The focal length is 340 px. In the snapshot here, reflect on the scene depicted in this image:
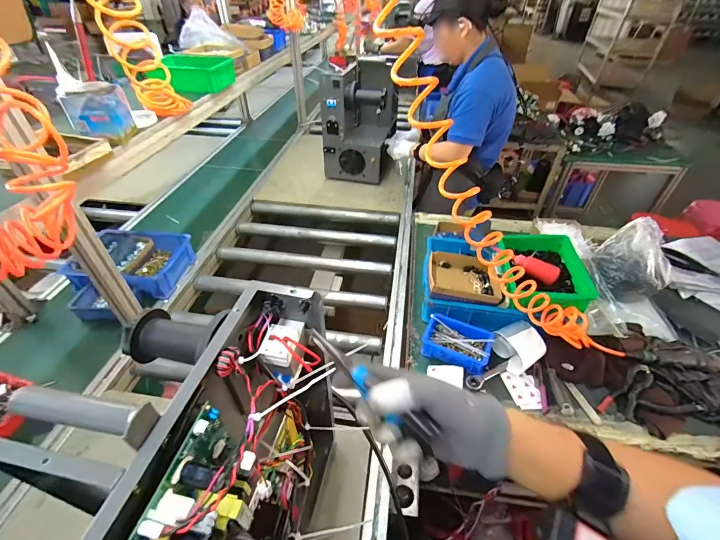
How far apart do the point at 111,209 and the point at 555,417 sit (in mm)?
1576

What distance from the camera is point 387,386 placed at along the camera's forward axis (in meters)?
0.274

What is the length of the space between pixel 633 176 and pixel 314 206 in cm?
207.0

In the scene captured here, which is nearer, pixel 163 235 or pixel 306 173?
pixel 163 235

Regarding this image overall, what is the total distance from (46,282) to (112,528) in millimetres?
1190

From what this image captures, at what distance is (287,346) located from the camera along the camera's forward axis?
1.333ft

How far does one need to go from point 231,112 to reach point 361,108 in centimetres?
87.7

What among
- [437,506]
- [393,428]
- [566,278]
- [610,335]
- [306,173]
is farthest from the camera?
[306,173]

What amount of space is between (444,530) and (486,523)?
14.4 cm

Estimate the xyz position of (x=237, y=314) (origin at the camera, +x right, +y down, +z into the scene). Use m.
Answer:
(-0.138, 0.051, 0.388)

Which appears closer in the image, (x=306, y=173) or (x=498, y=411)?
(x=498, y=411)

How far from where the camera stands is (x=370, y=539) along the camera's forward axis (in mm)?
574

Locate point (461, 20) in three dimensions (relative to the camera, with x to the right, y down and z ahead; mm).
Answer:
(341, -844, 1156)

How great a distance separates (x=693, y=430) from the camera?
0.689m

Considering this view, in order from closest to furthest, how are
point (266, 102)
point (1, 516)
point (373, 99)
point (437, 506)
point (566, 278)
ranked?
point (1, 516), point (566, 278), point (437, 506), point (373, 99), point (266, 102)

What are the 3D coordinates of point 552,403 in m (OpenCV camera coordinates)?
(0.409, 0.284, 0.728)

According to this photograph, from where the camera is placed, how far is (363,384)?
31.6 centimetres

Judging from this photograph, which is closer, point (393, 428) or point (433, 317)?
point (393, 428)

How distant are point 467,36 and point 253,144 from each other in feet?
3.881

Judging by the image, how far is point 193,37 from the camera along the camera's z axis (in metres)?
1.324

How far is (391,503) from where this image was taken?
61.9cm

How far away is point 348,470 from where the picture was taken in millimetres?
652

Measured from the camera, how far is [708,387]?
721 millimetres
